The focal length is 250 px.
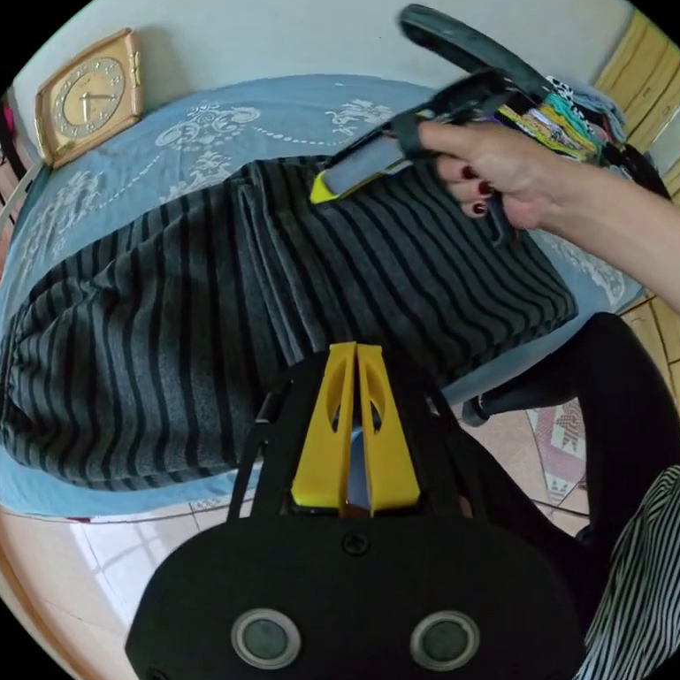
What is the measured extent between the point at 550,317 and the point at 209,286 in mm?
423

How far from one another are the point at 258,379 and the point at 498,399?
78.9cm

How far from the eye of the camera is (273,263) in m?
0.270

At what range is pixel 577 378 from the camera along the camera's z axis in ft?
1.230

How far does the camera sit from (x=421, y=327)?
0.807ft

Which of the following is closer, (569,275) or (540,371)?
(569,275)

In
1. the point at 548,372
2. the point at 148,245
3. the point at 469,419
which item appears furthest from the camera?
the point at 469,419

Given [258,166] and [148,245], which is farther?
[258,166]

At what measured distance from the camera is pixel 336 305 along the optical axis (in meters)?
0.258

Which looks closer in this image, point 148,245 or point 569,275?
point 148,245

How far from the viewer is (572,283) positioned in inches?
15.08

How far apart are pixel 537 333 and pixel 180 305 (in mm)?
423

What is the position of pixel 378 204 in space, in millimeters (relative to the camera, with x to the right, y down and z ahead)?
(52, -192, 321)

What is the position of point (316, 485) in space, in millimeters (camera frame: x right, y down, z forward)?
(-7, 40, 62)

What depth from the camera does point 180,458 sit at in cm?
17.8

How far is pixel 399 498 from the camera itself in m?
0.058

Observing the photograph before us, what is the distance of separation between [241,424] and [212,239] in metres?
0.232

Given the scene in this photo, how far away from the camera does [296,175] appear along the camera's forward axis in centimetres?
32.4

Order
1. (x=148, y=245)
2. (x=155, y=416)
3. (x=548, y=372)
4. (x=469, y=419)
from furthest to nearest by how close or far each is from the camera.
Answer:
(x=469, y=419) > (x=548, y=372) > (x=148, y=245) > (x=155, y=416)

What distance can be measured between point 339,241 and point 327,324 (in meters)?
0.115

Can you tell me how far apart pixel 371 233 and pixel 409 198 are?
11.0 centimetres

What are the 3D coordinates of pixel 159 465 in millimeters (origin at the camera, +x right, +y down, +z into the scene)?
(-166, 109, 172)

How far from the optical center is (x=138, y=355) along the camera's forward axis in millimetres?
205
